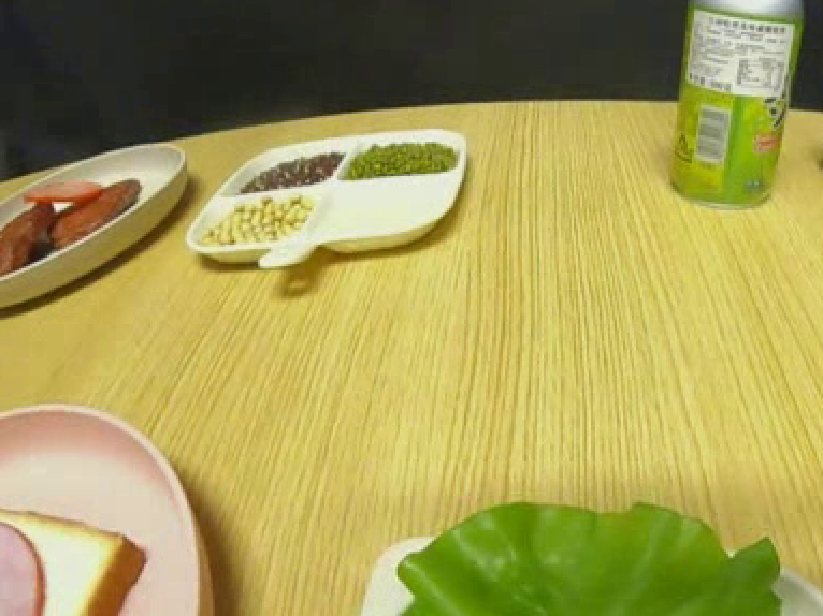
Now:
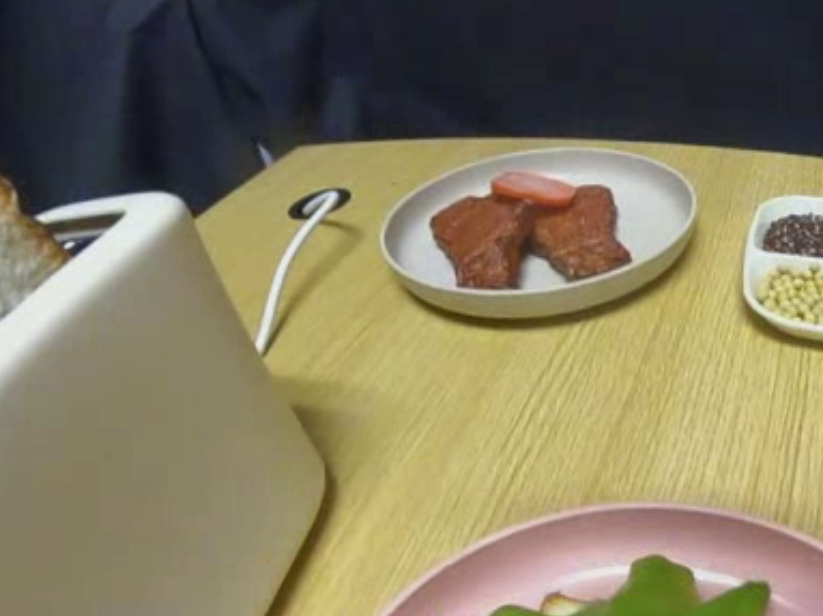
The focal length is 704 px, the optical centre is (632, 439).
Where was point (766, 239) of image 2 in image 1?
[241, 187]
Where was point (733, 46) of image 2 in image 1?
[281, 25]
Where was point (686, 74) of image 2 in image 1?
[244, 61]
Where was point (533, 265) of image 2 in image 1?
[52, 256]
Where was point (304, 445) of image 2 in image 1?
out of view
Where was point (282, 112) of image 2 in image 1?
out of view
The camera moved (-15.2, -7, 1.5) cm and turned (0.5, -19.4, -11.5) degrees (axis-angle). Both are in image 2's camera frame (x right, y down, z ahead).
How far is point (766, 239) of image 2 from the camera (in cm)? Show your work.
Match in image 1: (241, 187)
Lens distortion: too large to triangulate
Depth ≈ 41.1 cm
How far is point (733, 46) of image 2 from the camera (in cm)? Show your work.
Match in image 1: (281, 25)
Lens distortion: too large to triangulate
Depth ≈ 55.8 cm
